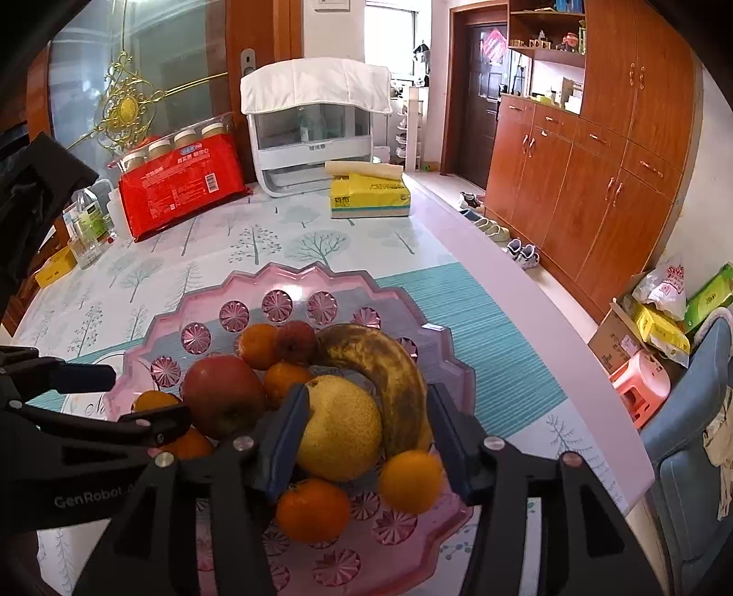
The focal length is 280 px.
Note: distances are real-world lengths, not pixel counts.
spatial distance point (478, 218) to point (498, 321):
6.5 ft
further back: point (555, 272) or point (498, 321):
Point (555, 272)
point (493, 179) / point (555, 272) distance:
2.8 ft
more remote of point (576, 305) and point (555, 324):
Point (576, 305)
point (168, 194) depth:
1.4 ft
